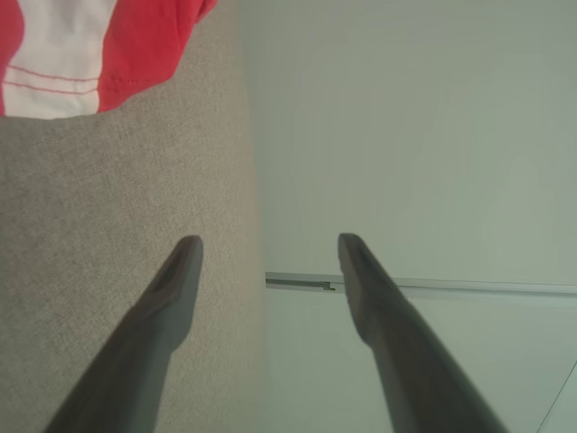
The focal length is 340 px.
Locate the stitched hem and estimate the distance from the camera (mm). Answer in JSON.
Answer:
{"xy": [52, 90], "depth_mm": 118}

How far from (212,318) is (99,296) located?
139 millimetres

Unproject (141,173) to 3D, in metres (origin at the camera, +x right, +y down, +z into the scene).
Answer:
(-0.078, -0.023, 0.177)

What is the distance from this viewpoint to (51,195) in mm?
126

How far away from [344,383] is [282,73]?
95.3 centimetres

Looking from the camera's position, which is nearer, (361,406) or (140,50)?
(140,50)

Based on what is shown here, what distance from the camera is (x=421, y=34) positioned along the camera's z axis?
0.646 m

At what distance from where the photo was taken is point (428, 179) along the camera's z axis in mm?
775

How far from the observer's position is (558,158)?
680 millimetres

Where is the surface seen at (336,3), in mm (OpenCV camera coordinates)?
(91, -400, 635)

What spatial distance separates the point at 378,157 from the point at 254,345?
0.511 metres

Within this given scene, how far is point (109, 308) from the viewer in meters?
0.160

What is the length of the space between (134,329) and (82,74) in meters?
0.109

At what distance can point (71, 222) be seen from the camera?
13.6 centimetres

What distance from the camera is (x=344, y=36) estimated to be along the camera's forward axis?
0.659 metres

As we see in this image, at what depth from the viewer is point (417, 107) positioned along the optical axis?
27.84 inches

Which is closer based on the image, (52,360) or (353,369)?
(52,360)

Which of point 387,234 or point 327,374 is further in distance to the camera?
point 327,374
